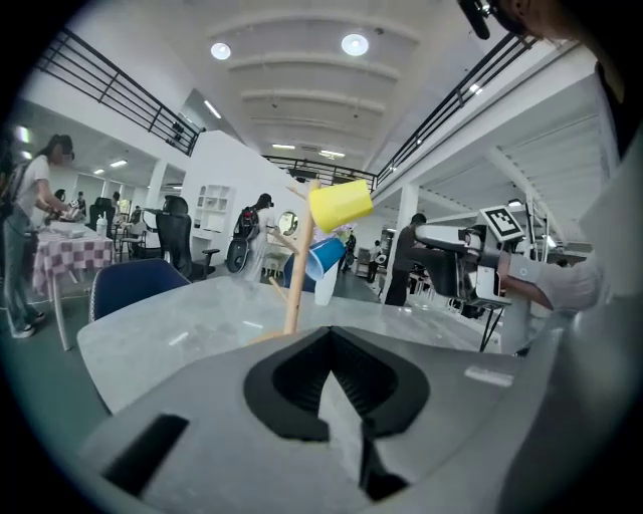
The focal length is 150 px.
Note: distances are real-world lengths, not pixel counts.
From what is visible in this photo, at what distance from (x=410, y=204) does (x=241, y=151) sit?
4191mm

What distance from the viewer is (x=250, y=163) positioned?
10.647 feet

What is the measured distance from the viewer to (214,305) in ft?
1.27

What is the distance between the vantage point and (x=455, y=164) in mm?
1525

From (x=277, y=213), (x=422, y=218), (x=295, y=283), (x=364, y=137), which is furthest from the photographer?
(x=364, y=137)

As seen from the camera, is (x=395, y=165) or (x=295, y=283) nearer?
(x=295, y=283)

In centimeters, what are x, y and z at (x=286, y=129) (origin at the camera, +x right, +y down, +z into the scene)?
(-188.0, -593.5, 587.4)

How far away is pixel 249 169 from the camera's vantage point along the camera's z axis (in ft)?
10.67

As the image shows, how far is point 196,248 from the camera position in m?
2.96

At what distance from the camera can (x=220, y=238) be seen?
3.12 meters

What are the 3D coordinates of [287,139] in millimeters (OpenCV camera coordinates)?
(-2001, -5961, 6629)

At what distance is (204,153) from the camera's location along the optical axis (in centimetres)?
309.1

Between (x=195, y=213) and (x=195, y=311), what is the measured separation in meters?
4.32

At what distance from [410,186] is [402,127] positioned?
3.12m

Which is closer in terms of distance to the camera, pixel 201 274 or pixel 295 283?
pixel 295 283

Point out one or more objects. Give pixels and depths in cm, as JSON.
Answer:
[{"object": "tree", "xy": [296, 285], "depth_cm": 25.0}]

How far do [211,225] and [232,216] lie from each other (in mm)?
597

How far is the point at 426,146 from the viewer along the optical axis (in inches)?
70.21
